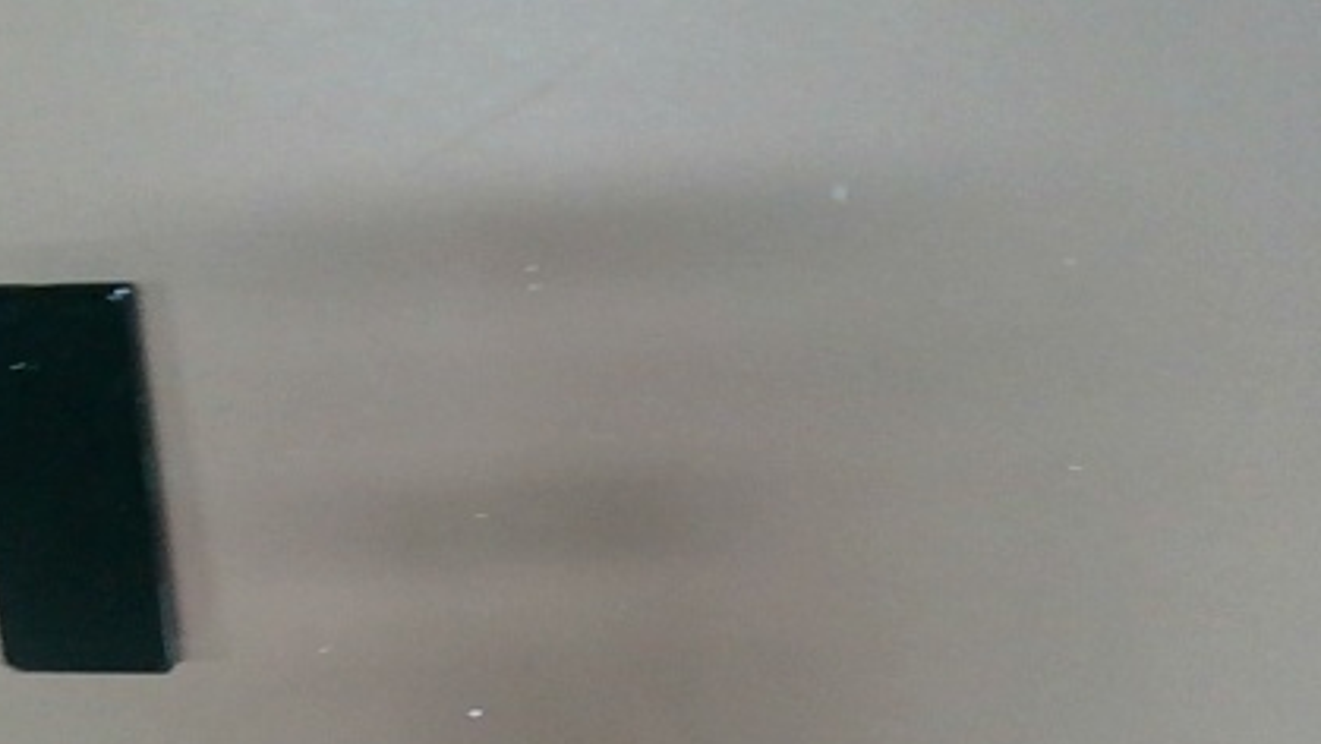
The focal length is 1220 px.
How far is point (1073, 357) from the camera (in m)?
0.46
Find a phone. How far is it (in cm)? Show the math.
Pixel: (58, 474)
Endpoints: (37, 286), (92, 673)
Span in pixels = √((92 - 37)² + (673 - 286)²) = 391 px
Physical span ≈ 15.8 cm
Depth = focal length · physical span / span in pixels = 1220 · 15.8 / 391 = 49.3 cm
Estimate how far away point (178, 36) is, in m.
0.42
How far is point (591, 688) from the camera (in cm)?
51.2
